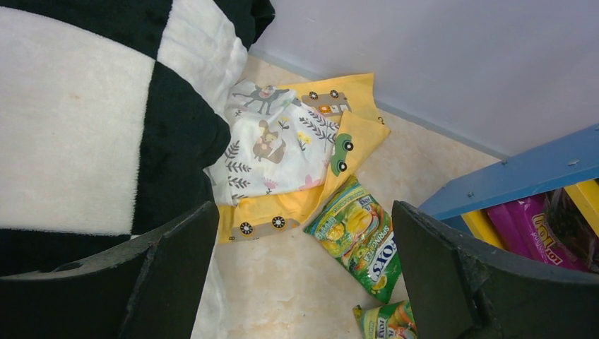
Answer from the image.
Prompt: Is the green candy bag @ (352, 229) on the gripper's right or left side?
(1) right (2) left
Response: 1

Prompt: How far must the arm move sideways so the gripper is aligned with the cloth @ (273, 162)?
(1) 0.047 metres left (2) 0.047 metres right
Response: 1

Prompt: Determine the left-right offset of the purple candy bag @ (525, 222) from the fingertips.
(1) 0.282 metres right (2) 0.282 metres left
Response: 1

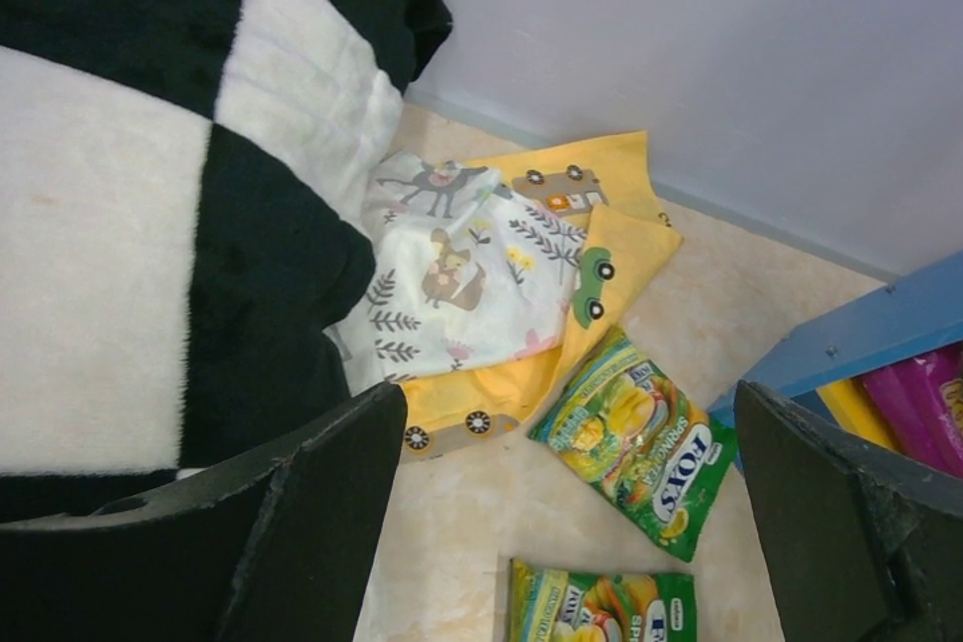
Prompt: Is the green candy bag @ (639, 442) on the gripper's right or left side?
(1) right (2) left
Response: 1

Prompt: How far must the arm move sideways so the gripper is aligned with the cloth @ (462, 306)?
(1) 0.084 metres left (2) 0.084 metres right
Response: 1

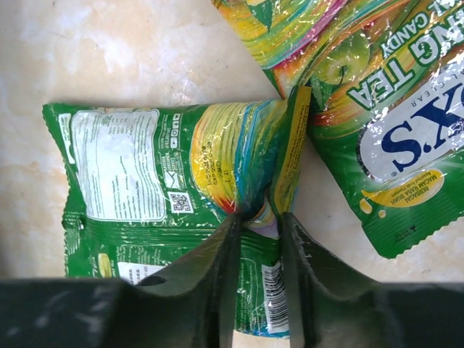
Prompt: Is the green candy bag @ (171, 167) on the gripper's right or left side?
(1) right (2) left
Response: 2

